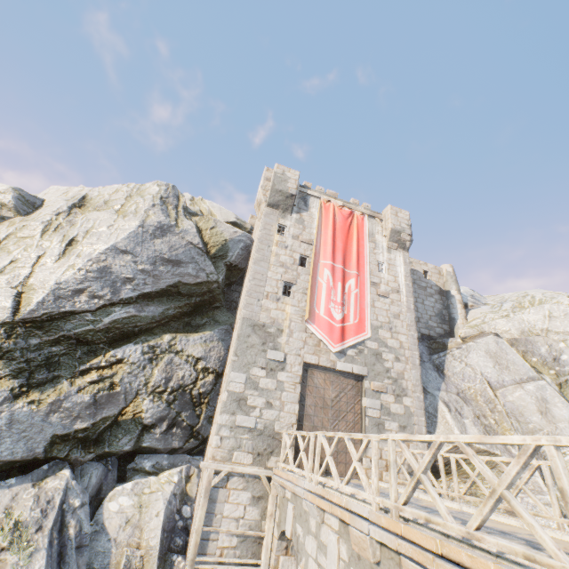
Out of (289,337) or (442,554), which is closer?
(442,554)

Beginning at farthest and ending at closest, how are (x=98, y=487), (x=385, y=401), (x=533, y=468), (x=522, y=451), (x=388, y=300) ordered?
(x=388, y=300) > (x=385, y=401) > (x=98, y=487) > (x=533, y=468) > (x=522, y=451)

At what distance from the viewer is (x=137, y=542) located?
8523mm

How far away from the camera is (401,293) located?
15.6 meters

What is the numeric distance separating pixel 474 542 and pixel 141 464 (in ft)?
34.8

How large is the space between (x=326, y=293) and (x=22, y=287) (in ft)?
38.5

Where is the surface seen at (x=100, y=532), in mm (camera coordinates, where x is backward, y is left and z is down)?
(-8305, 5385, 7228)

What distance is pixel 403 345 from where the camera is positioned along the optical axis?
1419cm

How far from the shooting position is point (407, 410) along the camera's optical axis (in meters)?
12.7

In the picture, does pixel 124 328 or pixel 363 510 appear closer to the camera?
pixel 363 510

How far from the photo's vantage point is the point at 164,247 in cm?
1297

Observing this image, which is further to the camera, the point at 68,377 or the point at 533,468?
the point at 68,377

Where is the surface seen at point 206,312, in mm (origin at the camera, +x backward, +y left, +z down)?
(-14125, 3862, 1390)

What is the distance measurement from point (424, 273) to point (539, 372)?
9.09 m

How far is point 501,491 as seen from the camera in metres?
3.07

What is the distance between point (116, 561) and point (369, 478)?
8.57 metres

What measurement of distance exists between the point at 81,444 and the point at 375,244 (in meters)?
16.0

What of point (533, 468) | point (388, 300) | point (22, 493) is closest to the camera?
point (533, 468)

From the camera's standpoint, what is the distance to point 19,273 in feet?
33.3

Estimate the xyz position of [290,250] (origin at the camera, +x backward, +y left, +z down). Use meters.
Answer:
(-14.57, -0.30, -1.75)

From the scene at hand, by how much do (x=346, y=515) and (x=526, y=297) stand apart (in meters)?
22.3

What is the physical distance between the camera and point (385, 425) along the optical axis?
1212 cm

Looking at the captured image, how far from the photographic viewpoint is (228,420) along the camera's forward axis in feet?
34.0
